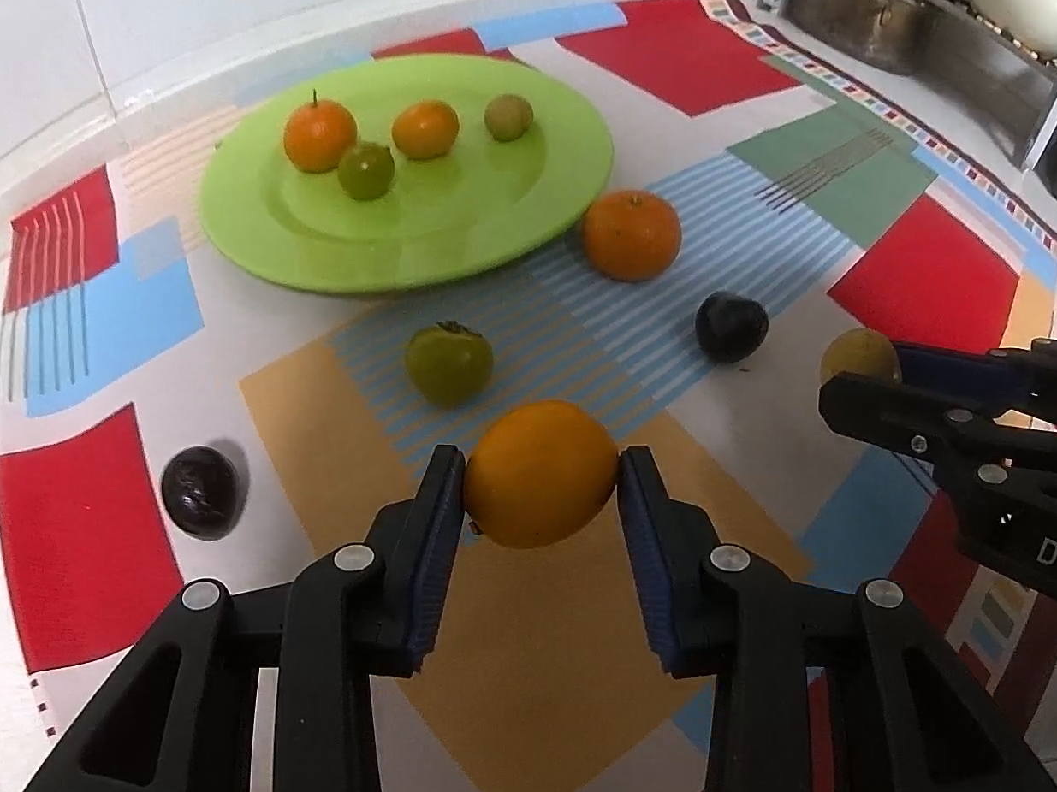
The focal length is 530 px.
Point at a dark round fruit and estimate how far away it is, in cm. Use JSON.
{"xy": [202, 496], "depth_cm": 12.9}
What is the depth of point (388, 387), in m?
0.183
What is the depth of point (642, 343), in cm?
20.2
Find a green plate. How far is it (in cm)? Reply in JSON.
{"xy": [459, 215], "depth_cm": 23.8}
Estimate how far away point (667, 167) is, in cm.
28.2
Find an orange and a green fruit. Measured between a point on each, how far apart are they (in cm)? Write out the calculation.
Orange: pixel (539, 473), depth ≈ 10.3 cm
Green fruit: pixel (449, 361), depth ≈ 16.7 cm
Offset in the image plane ≈ 3.4 cm
Depth offset = 16.7 − 10.3 = 6.4 cm
Distance = √(offset in the image plane² + depth offset²) = √(3.4² + 6.4²) = 7.2 cm
